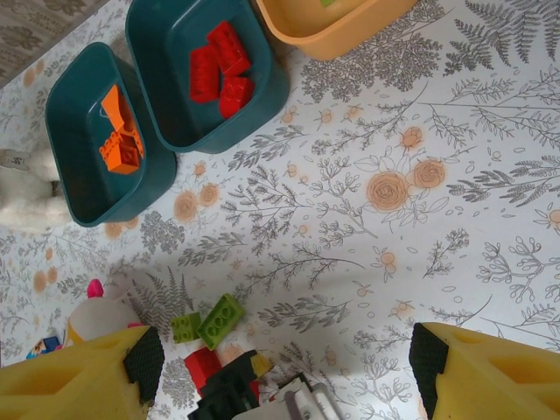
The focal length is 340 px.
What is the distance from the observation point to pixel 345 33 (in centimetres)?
31.9

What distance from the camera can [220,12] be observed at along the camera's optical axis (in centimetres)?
45.0

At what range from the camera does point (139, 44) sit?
0.453m

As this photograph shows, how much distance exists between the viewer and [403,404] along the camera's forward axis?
31.2 cm

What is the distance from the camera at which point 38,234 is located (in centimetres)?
61.4

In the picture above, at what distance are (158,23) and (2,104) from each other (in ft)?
1.613

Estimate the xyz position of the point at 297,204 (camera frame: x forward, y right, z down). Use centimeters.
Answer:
(37.9, 1.7, -0.6)

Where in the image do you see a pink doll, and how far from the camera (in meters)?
[92,315], 0.415 meters

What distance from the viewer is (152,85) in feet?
1.400

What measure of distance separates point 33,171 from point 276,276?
42.8 cm

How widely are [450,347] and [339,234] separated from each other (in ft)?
0.921

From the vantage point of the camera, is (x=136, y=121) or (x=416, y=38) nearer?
(x=416, y=38)

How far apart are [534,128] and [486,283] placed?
0.136m

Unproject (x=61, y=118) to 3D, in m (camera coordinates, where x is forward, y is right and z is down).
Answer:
(0.523, -0.342, -0.141)

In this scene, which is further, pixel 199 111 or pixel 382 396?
pixel 199 111

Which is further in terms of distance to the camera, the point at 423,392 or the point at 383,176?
the point at 383,176

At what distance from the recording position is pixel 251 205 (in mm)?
407

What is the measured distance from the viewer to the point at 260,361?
34.4cm
